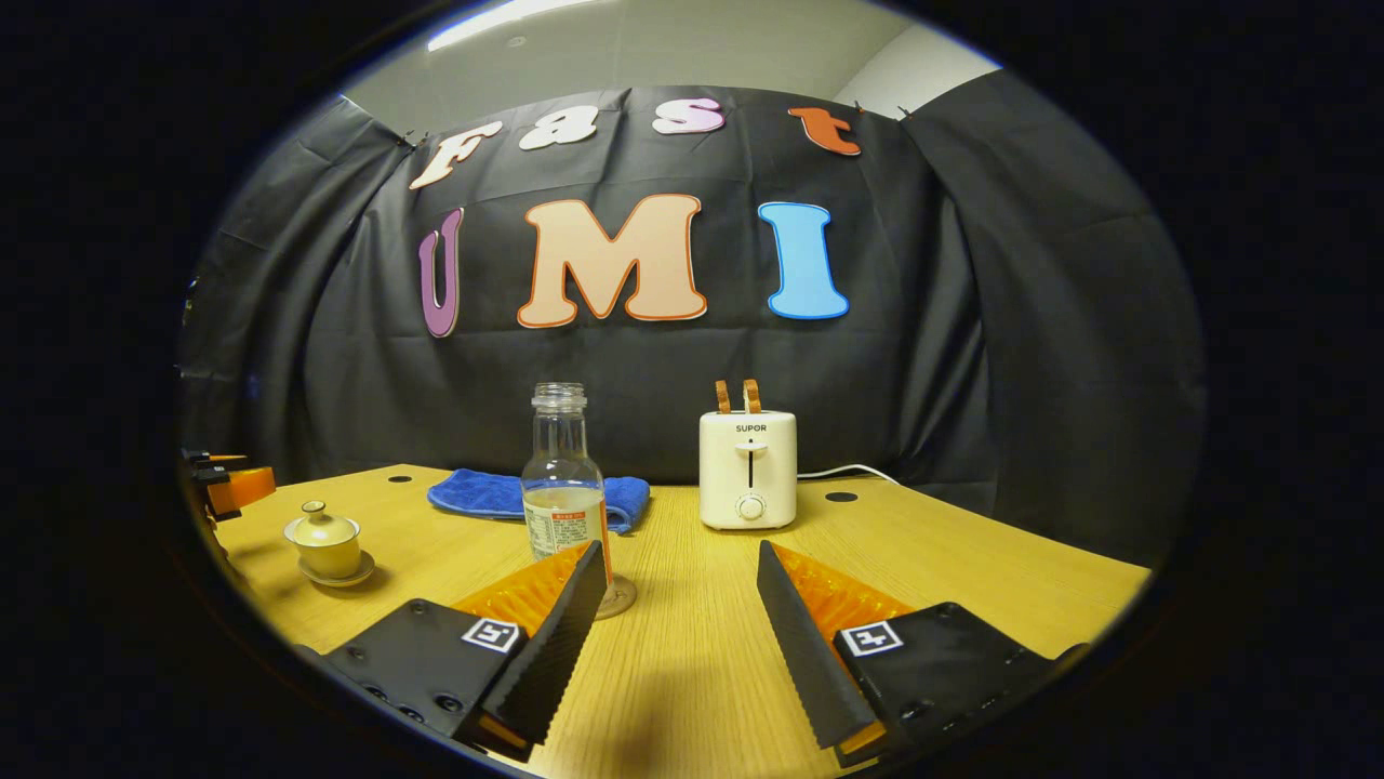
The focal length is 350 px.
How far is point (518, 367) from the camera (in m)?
0.64
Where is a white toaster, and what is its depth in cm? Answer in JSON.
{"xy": [747, 445], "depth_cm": 38.7}
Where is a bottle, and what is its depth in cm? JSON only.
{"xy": [564, 485], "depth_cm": 20.2}
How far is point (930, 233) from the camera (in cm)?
56.2
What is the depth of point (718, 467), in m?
0.40
